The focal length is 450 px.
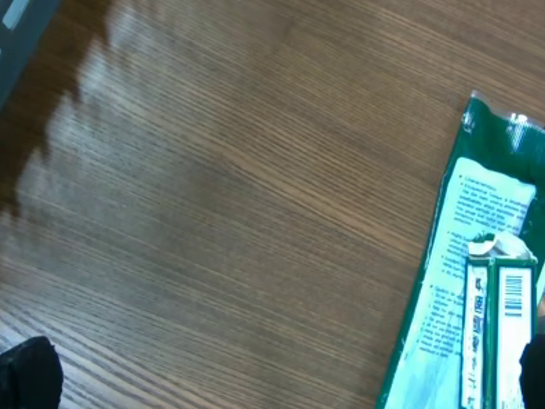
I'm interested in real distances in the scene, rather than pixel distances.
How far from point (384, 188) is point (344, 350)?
0.10 metres

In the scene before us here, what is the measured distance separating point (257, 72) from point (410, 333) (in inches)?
7.00

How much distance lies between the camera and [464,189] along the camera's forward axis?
0.26 m

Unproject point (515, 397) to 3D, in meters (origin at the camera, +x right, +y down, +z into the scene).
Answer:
(0.138, 0.109, 0.246)

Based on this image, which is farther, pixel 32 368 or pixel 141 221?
pixel 141 221

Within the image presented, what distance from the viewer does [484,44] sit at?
28.2 cm

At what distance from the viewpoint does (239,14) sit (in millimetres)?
273

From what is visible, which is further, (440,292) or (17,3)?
(440,292)

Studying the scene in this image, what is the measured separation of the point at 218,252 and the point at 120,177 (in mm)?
71

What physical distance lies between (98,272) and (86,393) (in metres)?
0.07

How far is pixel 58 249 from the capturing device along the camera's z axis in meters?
0.26

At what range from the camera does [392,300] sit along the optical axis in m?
0.27

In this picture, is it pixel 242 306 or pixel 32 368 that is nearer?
pixel 32 368

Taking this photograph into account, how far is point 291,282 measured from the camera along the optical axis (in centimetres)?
26.4

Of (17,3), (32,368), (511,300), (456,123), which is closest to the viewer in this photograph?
(32,368)

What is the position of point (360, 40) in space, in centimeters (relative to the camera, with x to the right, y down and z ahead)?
(5.5, -10.2, 27.7)

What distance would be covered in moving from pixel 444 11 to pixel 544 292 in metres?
0.18

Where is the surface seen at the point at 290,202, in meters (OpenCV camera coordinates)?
(0.011, -0.001, 0.267)

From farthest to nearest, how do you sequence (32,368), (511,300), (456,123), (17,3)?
(456,123) → (511,300) → (17,3) → (32,368)

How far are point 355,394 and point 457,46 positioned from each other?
0.23 meters

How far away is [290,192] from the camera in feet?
0.88

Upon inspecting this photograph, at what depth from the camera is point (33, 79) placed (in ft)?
0.86

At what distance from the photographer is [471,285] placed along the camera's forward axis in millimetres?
257
